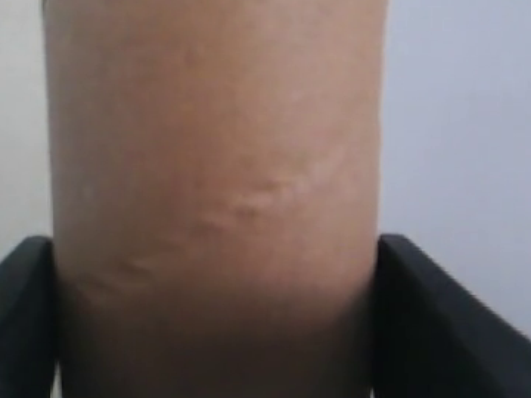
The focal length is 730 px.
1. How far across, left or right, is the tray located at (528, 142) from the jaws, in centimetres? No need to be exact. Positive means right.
8
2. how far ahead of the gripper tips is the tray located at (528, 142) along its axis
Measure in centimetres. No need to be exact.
6
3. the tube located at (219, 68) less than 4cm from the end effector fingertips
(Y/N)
N.
